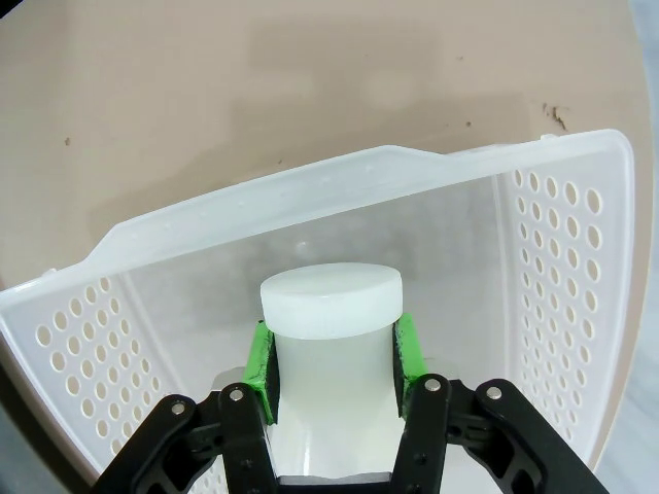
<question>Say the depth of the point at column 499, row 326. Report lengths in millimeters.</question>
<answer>Maybe 184 millimeters.</answer>
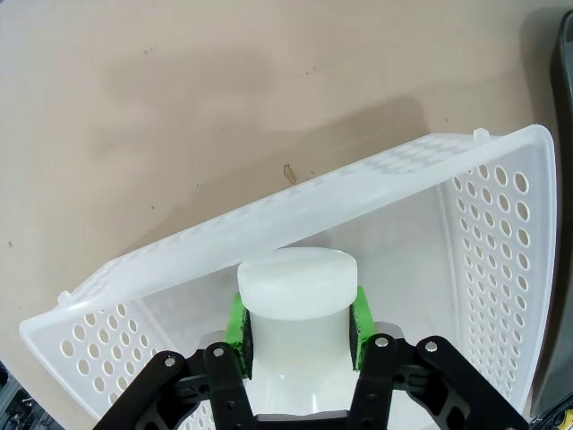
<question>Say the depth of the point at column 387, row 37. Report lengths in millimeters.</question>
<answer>Maybe 134 millimeters.</answer>
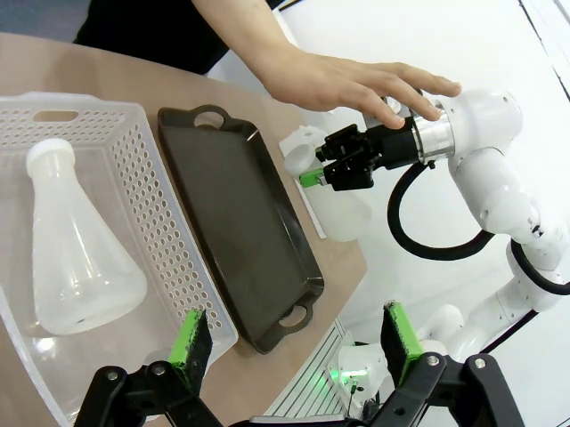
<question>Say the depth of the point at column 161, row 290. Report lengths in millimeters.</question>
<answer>Maybe 356 millimeters.</answer>
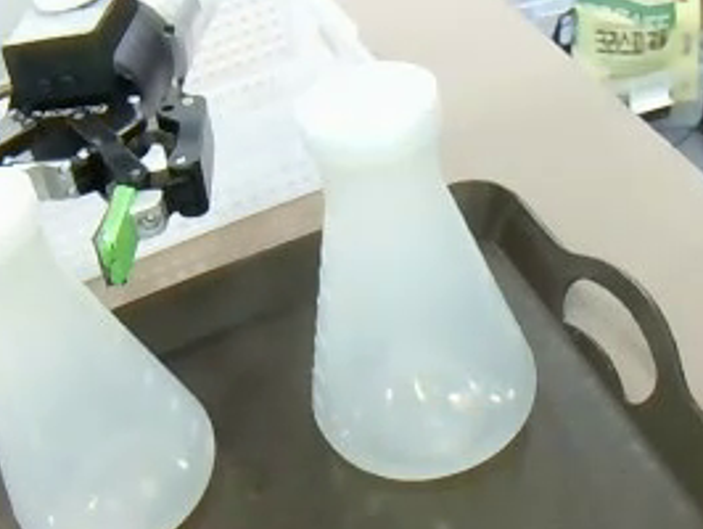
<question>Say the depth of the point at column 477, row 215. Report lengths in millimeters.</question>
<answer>Maybe 537 millimeters.</answer>
